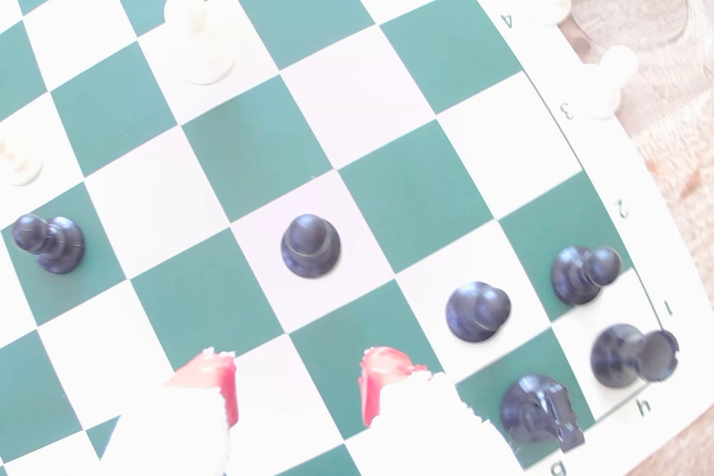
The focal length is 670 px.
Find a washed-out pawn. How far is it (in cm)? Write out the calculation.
Position in the image: (312, 246)
Edge pixels: (297, 274), (324, 219)
Size in pixels = sqrt((324 - 297)^2 + (274 - 219)^2) = 61 px
Real size: about 1.9 cm
Depth = focal length * real size / size in pixels = 670 * 1.9 / 61 = 20.9 cm
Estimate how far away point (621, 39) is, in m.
0.213
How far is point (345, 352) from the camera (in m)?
0.199
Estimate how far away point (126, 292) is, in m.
0.205
